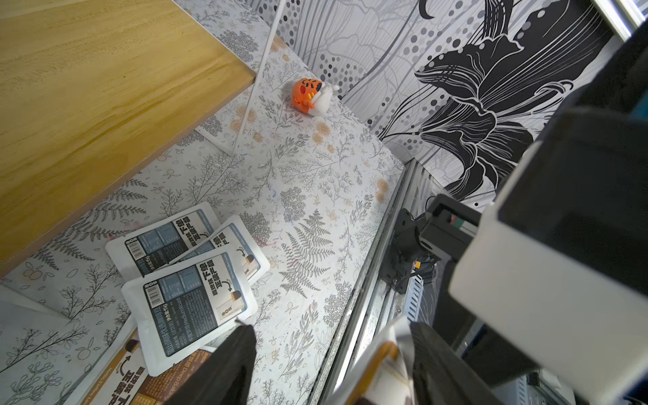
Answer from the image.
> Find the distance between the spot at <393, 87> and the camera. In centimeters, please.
64.0 centimeters, roughly.
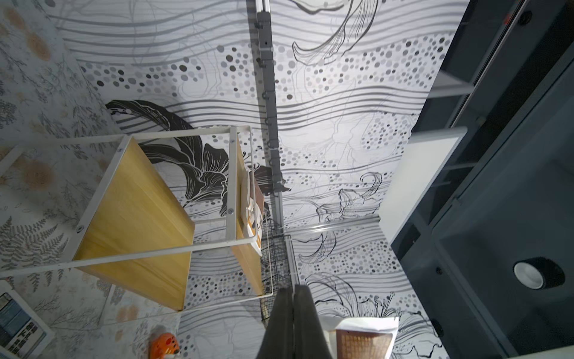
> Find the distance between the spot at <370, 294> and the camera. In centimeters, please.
85.4 centimeters, roughly.
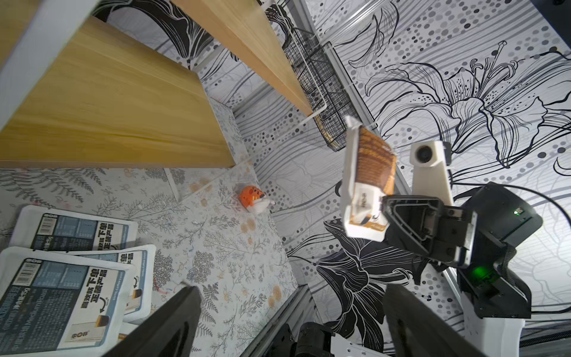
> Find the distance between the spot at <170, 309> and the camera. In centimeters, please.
8.0 centimeters, roughly.
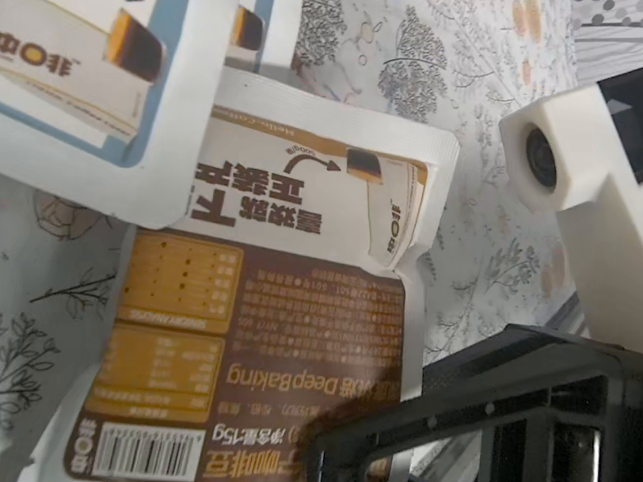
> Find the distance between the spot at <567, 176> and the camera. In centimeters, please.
14.8 centimeters, roughly.
